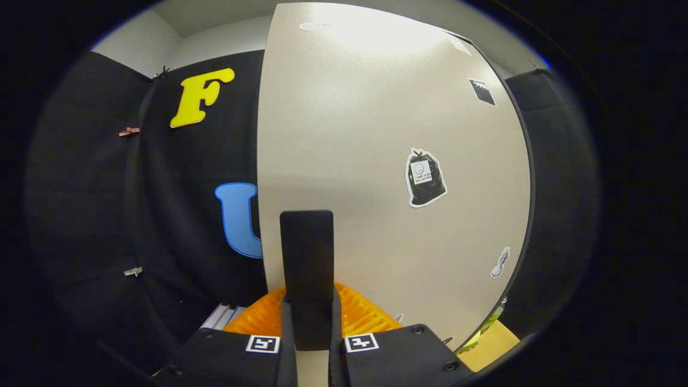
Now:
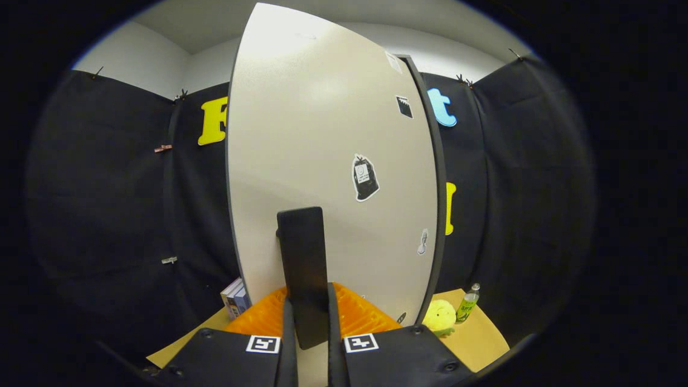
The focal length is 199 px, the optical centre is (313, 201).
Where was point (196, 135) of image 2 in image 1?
[169, 116]
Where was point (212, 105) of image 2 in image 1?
[195, 81]
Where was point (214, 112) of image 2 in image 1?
[195, 89]
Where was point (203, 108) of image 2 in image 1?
[183, 84]
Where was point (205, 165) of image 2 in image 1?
[175, 153]
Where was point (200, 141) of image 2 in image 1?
[172, 123]
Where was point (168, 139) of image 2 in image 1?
[137, 121]
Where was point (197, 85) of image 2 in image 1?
[182, 62]
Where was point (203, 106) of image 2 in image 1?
[184, 82]
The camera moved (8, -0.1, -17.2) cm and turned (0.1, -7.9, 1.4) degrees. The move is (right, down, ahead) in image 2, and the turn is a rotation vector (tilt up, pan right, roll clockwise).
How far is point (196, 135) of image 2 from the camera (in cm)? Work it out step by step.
Match in image 1: (169, 116)
Lens distortion: too large to triangulate
Depth: about 86.5 cm
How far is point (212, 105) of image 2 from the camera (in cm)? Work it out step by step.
Match in image 1: (195, 81)
Lens distortion: too large to triangulate
Depth: about 84.3 cm
